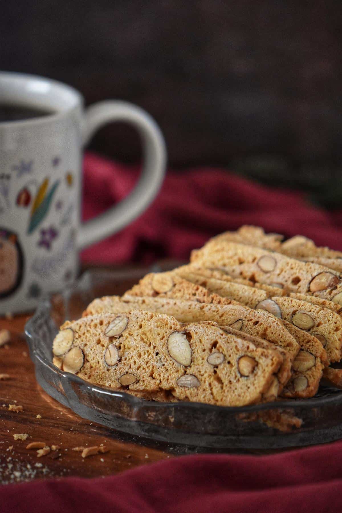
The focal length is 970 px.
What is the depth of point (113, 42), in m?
0.768
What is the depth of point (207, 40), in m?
0.766
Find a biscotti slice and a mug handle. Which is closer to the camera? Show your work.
Biscotti slice: at (167, 358), depth: about 41.2 cm
Mug handle: at (147, 172), depth: about 59.3 cm
Comparison: 41.2 < 59.3
Closer: biscotti slice
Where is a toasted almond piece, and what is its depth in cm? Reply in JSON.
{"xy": [179, 348], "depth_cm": 41.1}
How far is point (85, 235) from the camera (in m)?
0.587
